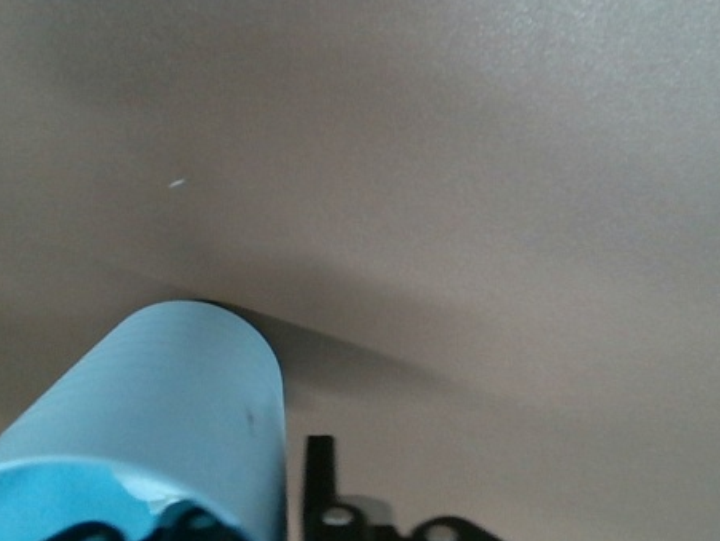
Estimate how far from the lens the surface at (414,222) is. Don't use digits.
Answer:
seven inches
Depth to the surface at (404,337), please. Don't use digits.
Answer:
seven inches
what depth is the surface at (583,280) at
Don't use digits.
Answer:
seven inches
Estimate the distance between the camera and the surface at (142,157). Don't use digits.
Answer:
seven inches
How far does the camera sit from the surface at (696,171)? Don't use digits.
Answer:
six inches
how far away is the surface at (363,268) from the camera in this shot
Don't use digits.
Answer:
seven inches
